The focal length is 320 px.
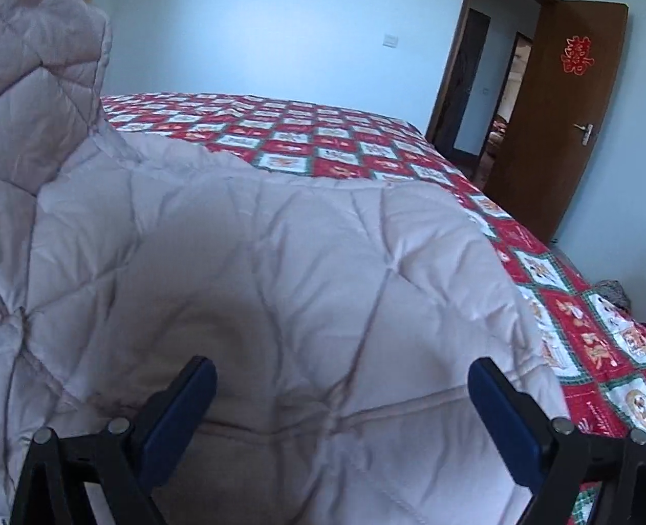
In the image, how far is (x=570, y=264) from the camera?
5.218 feet

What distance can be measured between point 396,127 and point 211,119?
630 mm

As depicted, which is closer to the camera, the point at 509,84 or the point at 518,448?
the point at 518,448

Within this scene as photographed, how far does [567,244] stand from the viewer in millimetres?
1634

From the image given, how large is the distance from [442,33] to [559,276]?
6.996ft

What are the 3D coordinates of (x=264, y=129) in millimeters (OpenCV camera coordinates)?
(-140, -311, 681)

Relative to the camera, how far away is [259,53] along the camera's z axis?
1.735 metres

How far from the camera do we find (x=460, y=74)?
3.081m

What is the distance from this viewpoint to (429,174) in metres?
0.595

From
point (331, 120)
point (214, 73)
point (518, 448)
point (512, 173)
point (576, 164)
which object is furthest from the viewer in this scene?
point (512, 173)

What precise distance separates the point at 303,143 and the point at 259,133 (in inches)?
4.36

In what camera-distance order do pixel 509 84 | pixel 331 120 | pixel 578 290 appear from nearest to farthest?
1. pixel 578 290
2. pixel 331 120
3. pixel 509 84

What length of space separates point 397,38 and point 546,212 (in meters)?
1.586

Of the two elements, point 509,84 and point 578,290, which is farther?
point 509,84

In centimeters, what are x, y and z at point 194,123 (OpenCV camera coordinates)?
(-31.0, -33.3, 65.6)

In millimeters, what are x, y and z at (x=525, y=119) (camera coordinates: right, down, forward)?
(1605, -1176, 1949)

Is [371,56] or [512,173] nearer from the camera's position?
[371,56]

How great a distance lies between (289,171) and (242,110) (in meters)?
0.553

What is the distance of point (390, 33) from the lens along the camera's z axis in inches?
66.17

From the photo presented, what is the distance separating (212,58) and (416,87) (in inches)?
56.42

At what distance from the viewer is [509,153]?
2.198 m

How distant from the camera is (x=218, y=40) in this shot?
1.641m

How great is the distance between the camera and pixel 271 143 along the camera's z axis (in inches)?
22.93
